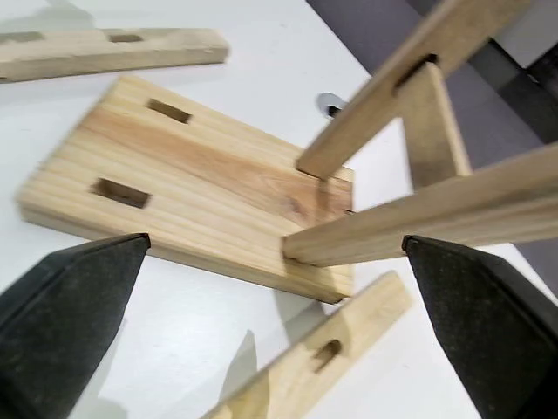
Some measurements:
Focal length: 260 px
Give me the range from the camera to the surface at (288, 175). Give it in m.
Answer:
0.240 m
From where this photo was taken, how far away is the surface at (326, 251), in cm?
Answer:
17.4 cm
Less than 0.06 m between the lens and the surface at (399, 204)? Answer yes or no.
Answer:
no
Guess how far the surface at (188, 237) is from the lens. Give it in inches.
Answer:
6.9 in
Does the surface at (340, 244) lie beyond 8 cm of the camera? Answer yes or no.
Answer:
yes
